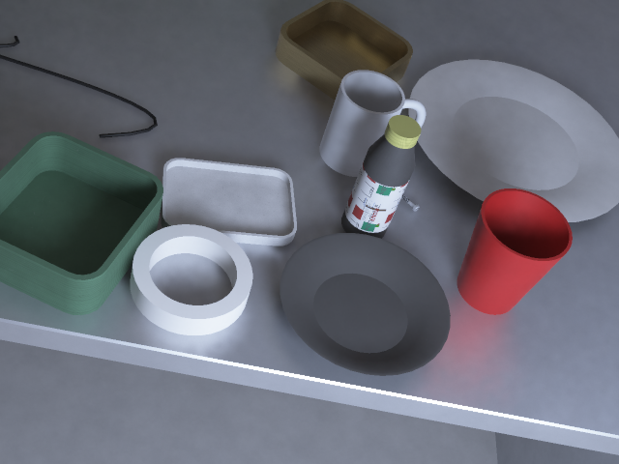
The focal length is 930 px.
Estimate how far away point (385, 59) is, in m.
1.104
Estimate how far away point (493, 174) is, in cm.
101.1
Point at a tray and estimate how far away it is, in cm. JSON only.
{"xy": [73, 220], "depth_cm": 83.3}
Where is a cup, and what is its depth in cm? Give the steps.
Position in the image: (505, 270)
Edges: (460, 294), (548, 201)
Apparent size = sqrt((548 - 460)^2 + (294 - 201)^2) = 128 px
Actual size: about 11.9 cm
Distance from the camera = focal length * actual size / apparent size = 930 * 11.9 / 128 = 86.5 cm
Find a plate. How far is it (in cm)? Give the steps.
Position in the image: (365, 304)
Edges: (286, 265), (444, 344)
Apparent size = sqrt((444 - 286)^2 + (344 - 265)^2) = 177 px
Actual size: about 15.6 cm
Distance from the camera = focal length * actual size / apparent size = 930 * 15.6 / 177 = 82.0 cm
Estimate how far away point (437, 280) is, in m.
0.863
